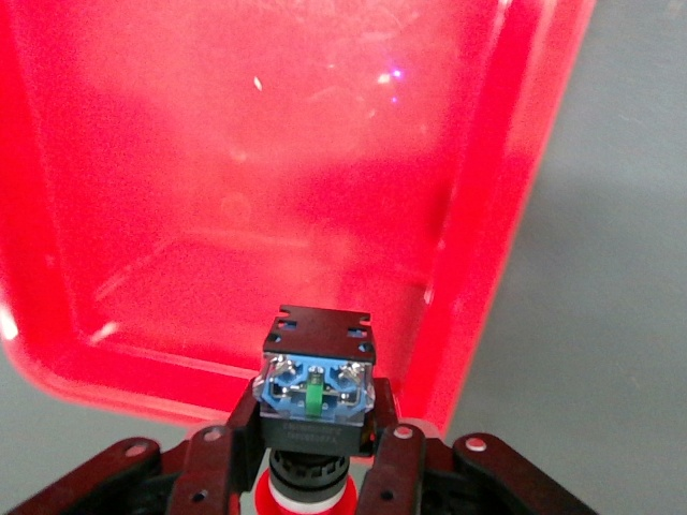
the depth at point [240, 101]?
0.194 metres
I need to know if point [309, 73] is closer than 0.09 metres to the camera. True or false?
false
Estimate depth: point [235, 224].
0.222 metres
